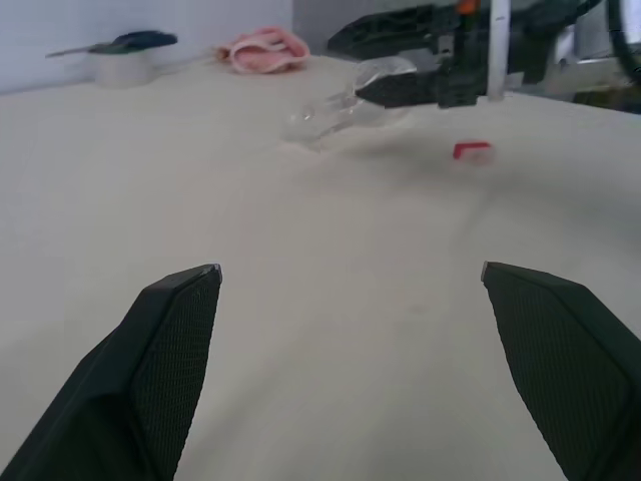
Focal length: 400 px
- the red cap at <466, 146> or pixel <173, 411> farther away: The red cap at <466, 146>
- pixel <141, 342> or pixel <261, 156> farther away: Pixel <261, 156>
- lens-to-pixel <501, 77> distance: 10.4 inches
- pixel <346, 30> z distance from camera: 11.6 inches
